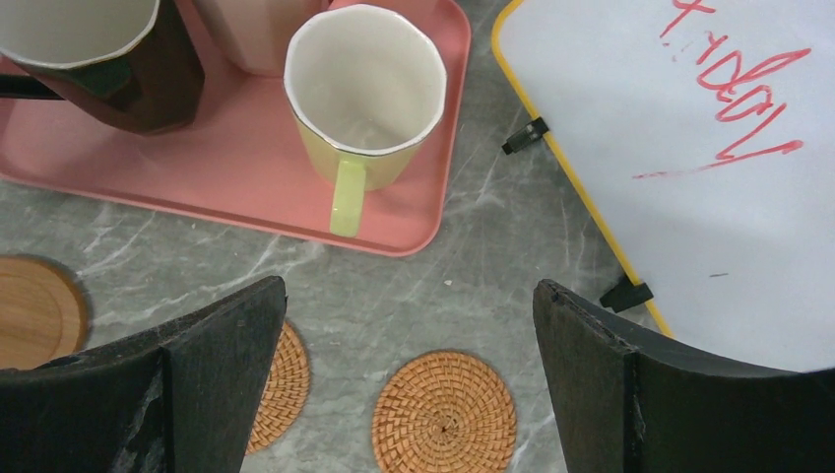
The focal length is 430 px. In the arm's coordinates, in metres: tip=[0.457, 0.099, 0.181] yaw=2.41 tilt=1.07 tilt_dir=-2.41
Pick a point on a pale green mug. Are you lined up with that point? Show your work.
Pale green mug: at (364, 99)
Going straight down, the gripper lands at: (374, 303)
Error right in the image: about -0.013 m
Error up in the image: about 0.137 m
Image right, in the arm's axes = (cos(yaw), sin(yaw)) = (cos(2.41), sin(2.41)) = (-0.744, 0.668)
Image up, in the arm's axes = (-sin(yaw), cos(yaw)) = (-0.668, -0.744)
Move = error right * image right + error up * image up = -0.013 * (-0.744, 0.668) + 0.137 * (-0.668, -0.744) = (-0.082, -0.111) m
Target = tip + move = (0.457, 0.099) + (-0.082, -0.111) = (0.375, -0.012) m
Distance to move = sqrt((-0.082)^2 + (-0.111)^2) = 0.138 m
Lined up (within 0.02 m)? 0.138 >= 0.02, so no
